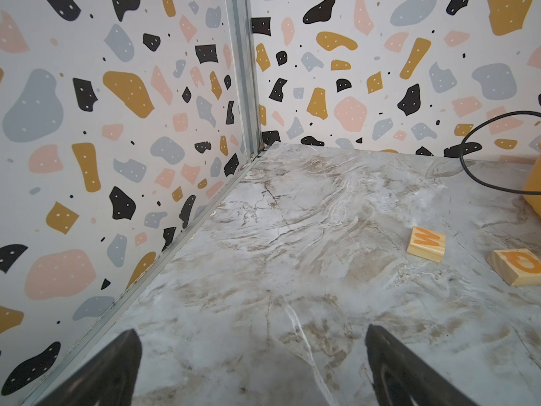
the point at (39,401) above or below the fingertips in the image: below
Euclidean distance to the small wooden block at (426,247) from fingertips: 0.225 meters
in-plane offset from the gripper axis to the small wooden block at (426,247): 0.178 meters to the right, 0.045 meters down
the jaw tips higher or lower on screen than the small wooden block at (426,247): lower
